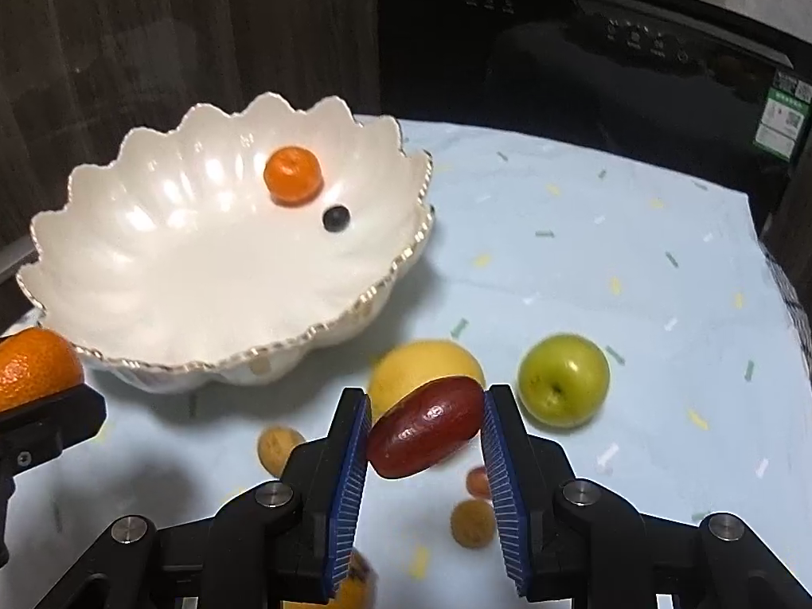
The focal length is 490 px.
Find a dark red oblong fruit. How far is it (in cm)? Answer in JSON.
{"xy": [441, 415], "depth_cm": 11.1}
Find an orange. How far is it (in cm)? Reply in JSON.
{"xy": [290, 174], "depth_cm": 35.9}
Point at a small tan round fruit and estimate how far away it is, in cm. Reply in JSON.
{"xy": [472, 523], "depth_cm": 19.3}
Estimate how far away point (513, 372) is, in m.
0.27
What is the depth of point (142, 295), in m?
0.30
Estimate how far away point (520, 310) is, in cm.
30.7
